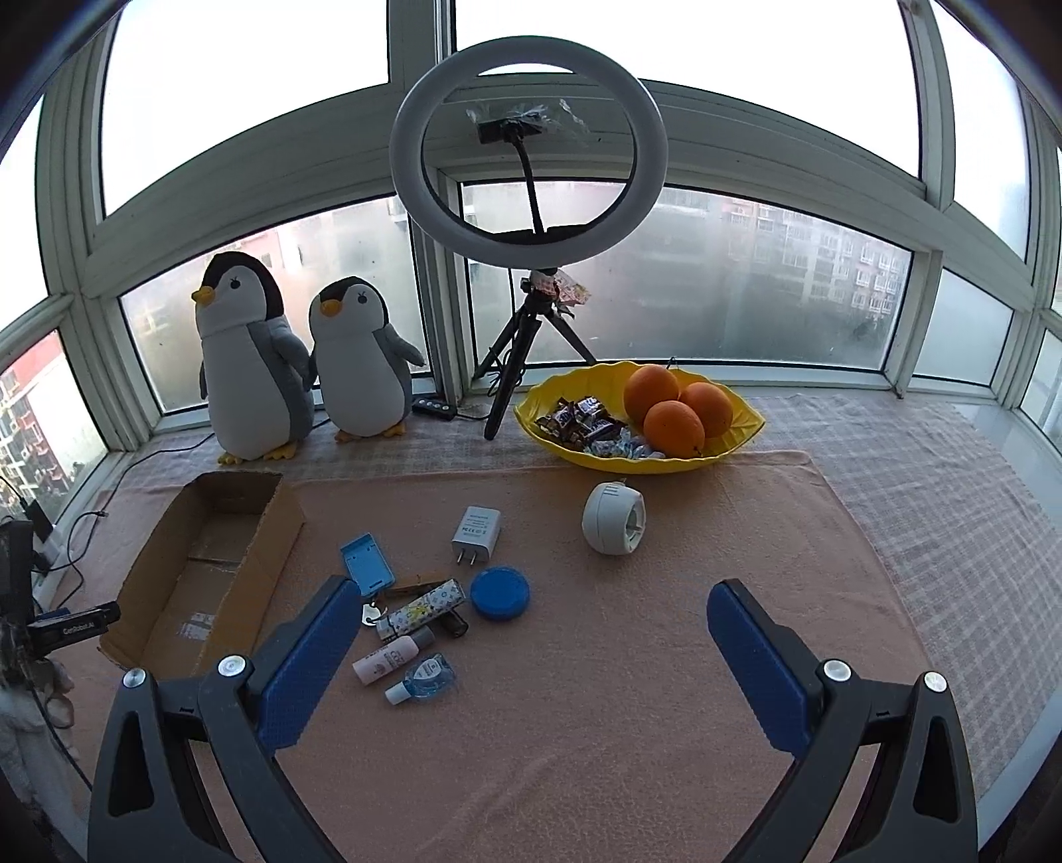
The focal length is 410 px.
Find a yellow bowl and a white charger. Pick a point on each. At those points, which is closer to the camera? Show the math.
Yellow bowl: pixel (737, 431), depth: about 47.3 cm
White charger: pixel (475, 534), depth: about 36.8 cm
Compare the depths: 36.8 < 47.3
Answer: white charger
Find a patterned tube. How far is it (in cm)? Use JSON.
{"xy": [424, 608], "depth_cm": 30.7}
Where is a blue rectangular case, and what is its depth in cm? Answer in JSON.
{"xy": [367, 563], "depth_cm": 35.7}
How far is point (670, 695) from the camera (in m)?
0.262
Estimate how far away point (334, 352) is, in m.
0.458
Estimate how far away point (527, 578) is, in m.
0.355
